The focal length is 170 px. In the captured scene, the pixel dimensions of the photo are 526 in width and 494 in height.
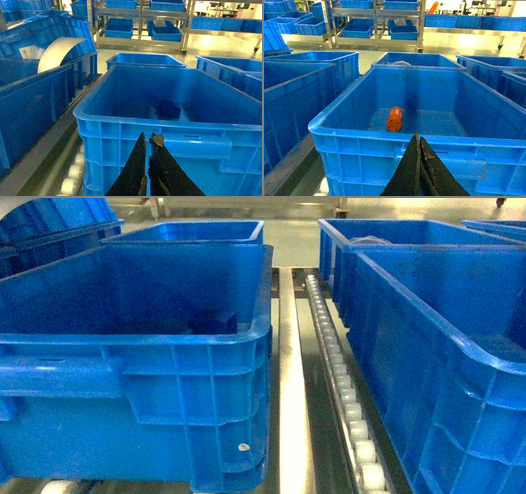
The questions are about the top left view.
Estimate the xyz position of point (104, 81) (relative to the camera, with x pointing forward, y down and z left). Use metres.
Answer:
(0.384, -0.048, 0.071)

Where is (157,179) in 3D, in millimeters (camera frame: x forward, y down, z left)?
(76, 35, -10)

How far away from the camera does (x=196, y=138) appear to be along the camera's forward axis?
0.210 m

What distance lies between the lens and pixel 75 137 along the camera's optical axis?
18.00 inches

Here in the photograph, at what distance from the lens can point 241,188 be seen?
0.837 feet

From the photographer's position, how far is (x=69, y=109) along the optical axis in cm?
54.2

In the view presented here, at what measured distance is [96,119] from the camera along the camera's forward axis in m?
0.203

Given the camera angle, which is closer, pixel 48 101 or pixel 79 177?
pixel 79 177

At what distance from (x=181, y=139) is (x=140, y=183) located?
0.512ft

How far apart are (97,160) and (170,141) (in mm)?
109

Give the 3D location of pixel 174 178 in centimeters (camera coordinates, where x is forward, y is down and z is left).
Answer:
(6.5, 3.0, -1.6)

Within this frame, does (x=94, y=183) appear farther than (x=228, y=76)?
No

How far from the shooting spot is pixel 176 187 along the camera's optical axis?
0.201 ft

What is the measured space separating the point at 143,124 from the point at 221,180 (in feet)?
0.526

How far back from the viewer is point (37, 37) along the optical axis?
23.07 inches

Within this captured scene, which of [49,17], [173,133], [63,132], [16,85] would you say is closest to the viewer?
[173,133]

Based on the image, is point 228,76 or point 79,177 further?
point 228,76

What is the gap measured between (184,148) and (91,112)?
153 millimetres

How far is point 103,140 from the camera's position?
0.225m

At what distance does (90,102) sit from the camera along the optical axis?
26.5 centimetres

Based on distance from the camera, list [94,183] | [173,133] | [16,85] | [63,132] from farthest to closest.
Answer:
[63,132] > [16,85] > [94,183] > [173,133]

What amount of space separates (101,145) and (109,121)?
0.043 meters

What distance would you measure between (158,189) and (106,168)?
191 mm
